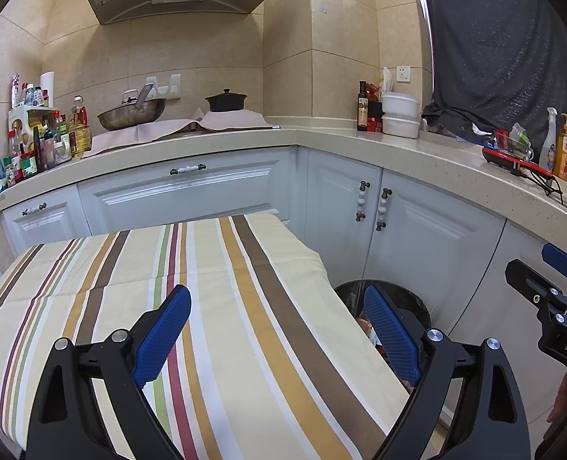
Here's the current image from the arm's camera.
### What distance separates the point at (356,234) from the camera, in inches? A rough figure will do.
27 in

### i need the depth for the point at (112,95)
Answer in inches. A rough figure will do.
32 in

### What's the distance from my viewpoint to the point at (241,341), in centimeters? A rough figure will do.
24 cm

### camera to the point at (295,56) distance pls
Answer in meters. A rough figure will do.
0.86 m

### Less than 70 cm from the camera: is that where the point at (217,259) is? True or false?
True

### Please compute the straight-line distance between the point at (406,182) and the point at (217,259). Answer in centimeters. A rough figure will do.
45 cm

